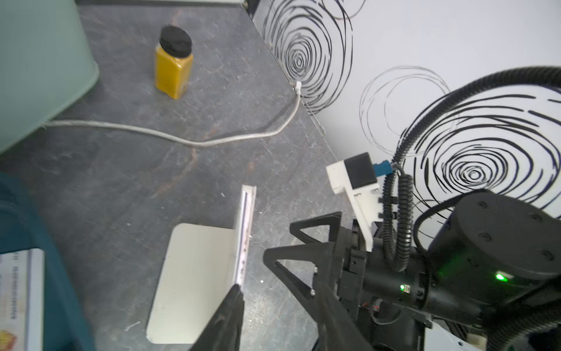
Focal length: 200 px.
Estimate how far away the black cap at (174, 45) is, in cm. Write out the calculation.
Physical size ~ 4.3 cm
Edges: (173, 56), (178, 27)
Apparent size = sqrt((178 - 173)**2 + (56 - 27)**2) = 29 px
Distance from the camera = focal length * physical size / apparent size = 200 * 4.3 / 29 = 29.7 cm
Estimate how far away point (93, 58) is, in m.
0.29
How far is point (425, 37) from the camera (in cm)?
38.4
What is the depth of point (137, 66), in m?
0.35
